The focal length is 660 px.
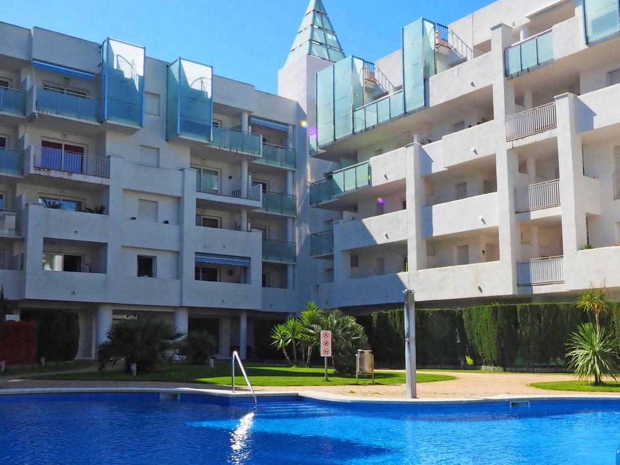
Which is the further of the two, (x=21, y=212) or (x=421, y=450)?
(x=21, y=212)

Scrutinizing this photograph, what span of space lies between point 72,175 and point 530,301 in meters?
21.3

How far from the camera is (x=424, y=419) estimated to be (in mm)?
12668

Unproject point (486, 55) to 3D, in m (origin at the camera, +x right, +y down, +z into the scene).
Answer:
(8.16, -8.05, 30.43)

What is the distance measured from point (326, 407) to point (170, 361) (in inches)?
469

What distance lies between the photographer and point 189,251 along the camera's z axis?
34.8 metres

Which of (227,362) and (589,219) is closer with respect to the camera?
(589,219)

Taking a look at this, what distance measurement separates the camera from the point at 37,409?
15.2 meters

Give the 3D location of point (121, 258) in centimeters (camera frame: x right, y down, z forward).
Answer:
(-878, 136, 3315)

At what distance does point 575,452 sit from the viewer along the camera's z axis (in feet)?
28.8

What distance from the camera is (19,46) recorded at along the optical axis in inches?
1314

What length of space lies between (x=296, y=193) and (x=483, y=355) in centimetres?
1875

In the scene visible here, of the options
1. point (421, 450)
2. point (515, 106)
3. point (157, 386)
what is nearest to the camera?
point (421, 450)

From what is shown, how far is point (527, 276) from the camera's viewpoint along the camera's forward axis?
2627cm

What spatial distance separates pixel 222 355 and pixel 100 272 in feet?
26.0

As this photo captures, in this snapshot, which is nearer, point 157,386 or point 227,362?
point 157,386

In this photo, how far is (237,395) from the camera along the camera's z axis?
1646 cm

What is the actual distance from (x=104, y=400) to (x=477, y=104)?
2233 cm

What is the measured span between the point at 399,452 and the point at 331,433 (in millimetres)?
2320

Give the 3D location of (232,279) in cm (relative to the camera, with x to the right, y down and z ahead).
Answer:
(-414, 272, 3790)

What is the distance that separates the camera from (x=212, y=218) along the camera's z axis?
38246mm

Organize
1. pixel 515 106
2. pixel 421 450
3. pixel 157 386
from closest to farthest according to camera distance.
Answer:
pixel 421 450 < pixel 157 386 < pixel 515 106

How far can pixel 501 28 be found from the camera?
96.6ft
